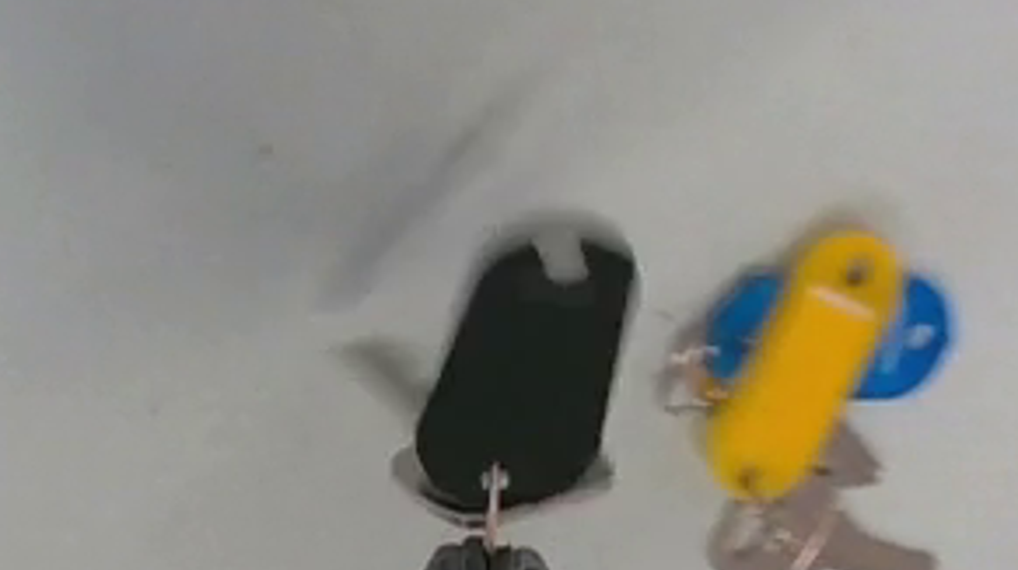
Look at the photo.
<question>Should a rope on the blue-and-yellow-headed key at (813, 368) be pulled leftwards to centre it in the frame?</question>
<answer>Yes.</answer>
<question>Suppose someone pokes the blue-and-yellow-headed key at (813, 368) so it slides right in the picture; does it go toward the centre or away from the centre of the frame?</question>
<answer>Away from the centre.</answer>
